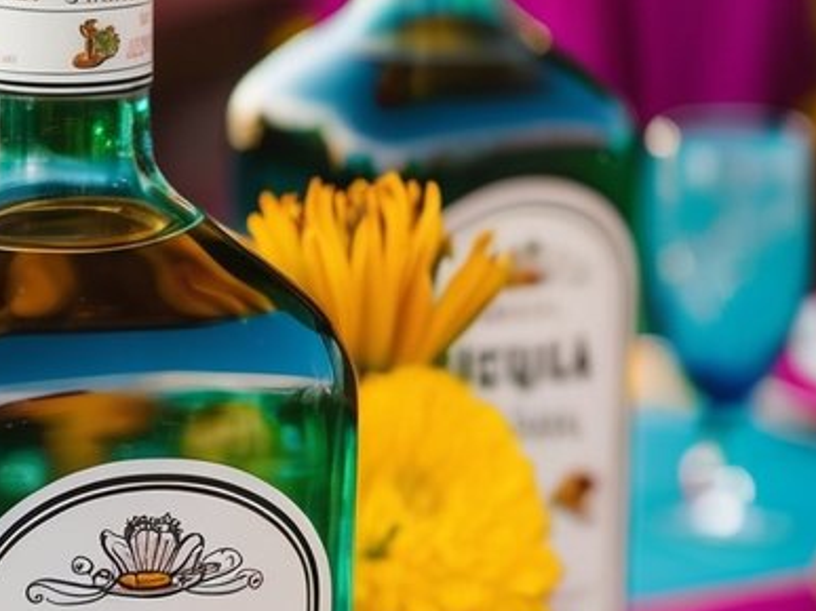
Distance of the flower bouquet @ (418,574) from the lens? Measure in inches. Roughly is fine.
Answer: 38 inches
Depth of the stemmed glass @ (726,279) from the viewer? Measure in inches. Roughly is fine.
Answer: 52 inches
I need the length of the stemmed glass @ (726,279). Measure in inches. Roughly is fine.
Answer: 5 inches
